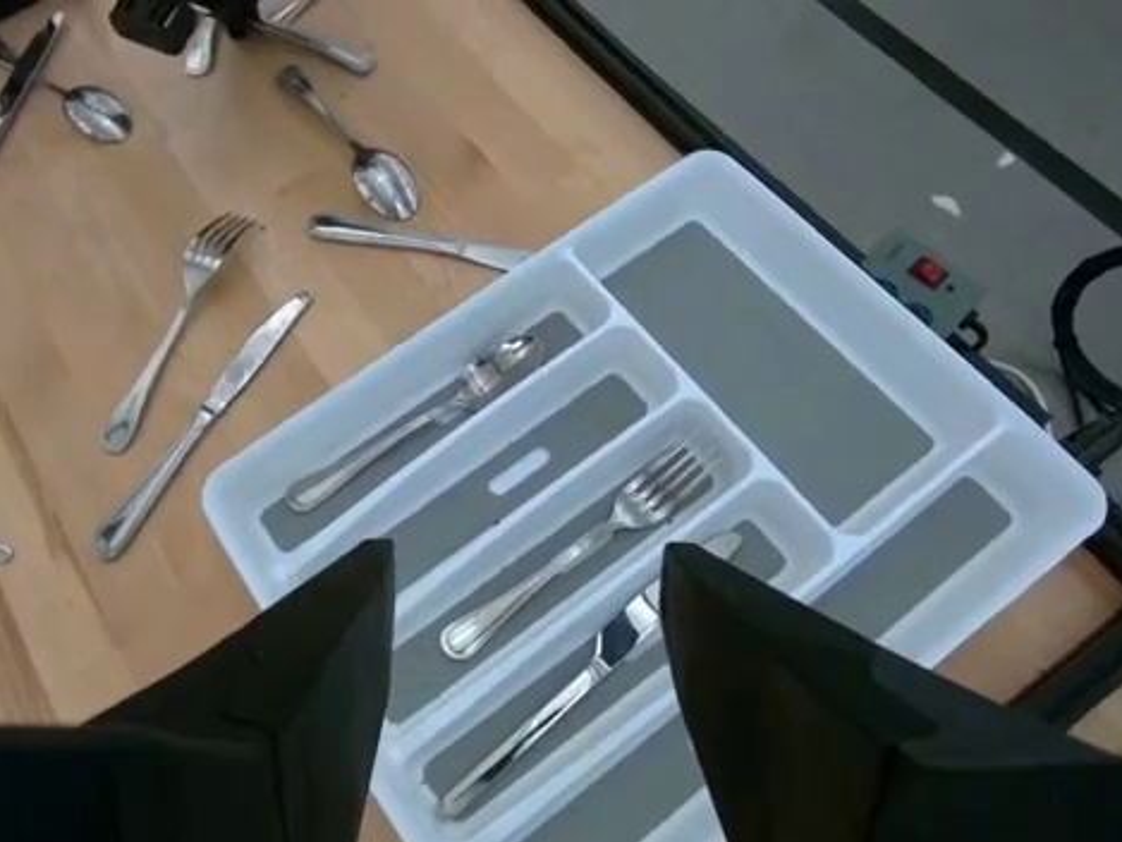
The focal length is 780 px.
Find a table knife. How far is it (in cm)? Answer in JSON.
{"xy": [266, 338], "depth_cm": 51.8}
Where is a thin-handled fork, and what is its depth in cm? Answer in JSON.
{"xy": [671, 479], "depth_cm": 45.4}
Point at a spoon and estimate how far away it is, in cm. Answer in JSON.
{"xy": [383, 175], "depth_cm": 55.7}
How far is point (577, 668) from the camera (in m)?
0.425
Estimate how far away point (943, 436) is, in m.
0.449
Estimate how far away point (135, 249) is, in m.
0.559
